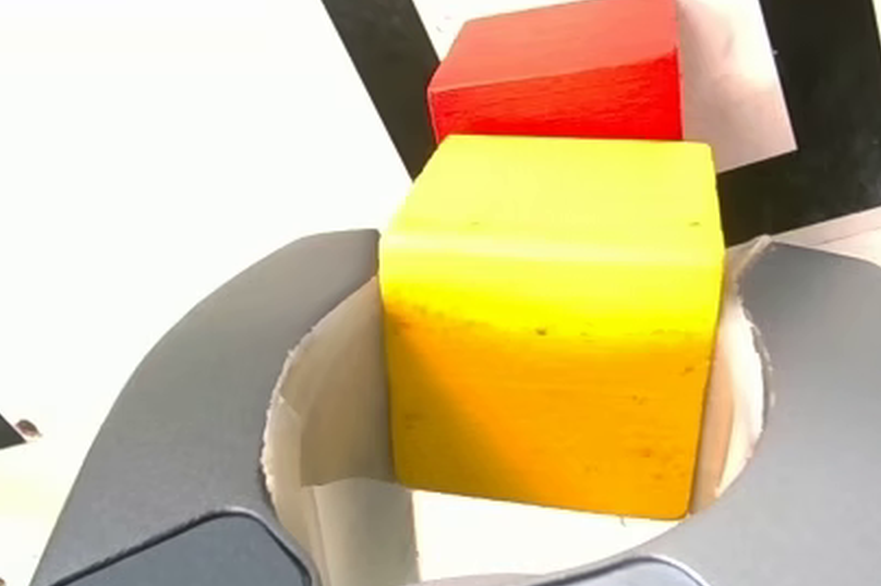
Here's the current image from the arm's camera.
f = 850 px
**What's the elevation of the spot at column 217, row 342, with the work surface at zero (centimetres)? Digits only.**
10.6

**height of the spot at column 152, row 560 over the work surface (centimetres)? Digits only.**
13.5

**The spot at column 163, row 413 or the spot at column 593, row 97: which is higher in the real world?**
spot at column 163, row 413

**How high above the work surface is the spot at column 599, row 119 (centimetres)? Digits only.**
4.1

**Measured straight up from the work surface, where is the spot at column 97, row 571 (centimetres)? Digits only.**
13.7

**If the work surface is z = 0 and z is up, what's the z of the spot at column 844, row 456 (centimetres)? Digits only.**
11.8

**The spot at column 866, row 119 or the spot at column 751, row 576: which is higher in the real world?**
spot at column 751, row 576

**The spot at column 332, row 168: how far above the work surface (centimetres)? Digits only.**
0.0

